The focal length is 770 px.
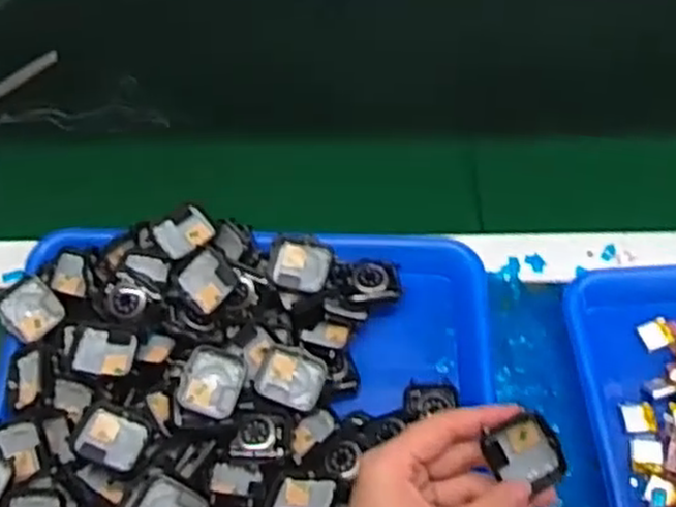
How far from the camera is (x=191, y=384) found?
48.8 cm

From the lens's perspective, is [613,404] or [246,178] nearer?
[613,404]

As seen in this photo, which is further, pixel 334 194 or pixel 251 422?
pixel 334 194

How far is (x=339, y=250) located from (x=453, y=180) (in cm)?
23.5

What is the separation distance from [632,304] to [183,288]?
1.040ft

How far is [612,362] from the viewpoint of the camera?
538 mm

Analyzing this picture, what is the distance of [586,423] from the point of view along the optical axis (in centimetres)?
52.0

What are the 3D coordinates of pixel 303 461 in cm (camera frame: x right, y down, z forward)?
(-2.2, 13.1, 48.8)

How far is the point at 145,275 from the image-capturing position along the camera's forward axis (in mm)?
517

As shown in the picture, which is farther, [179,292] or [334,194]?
[334,194]

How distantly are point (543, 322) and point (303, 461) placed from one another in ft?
0.664

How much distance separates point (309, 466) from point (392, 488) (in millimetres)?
103

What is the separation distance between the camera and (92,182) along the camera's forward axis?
25.17 inches

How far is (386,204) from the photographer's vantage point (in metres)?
0.758

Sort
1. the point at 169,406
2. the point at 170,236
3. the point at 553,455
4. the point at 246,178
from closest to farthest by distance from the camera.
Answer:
the point at 553,455 < the point at 169,406 < the point at 170,236 < the point at 246,178

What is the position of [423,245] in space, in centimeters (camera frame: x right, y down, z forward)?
(6.2, -0.6, 56.6)

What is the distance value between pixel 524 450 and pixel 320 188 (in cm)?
38.6

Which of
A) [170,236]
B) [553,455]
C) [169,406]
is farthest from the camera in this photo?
[170,236]

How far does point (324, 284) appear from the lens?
20.60 inches

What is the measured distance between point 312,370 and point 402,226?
0.929ft

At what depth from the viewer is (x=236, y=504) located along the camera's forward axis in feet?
1.544

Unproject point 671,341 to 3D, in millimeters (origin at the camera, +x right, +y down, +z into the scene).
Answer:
(232, 61, 547)

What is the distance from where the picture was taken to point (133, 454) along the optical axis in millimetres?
467
